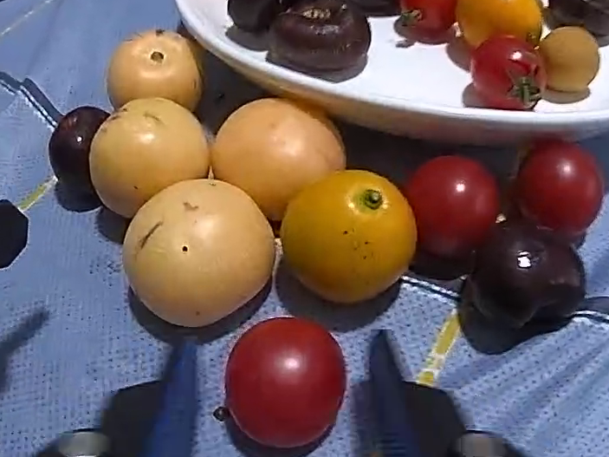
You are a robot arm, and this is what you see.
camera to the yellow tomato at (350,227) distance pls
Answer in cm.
Roughly 13.2 centimeters from the viewpoint.

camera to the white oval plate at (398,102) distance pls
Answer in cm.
Roughly 15.2 centimeters from the viewpoint.

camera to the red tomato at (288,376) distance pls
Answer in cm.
Roughly 11.3 centimeters from the viewpoint.

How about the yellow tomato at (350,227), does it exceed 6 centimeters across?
No.

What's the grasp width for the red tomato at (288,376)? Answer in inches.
1.1 inches, roughly.

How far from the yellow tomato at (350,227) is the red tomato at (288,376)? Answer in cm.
I'd say 4.1 centimeters.

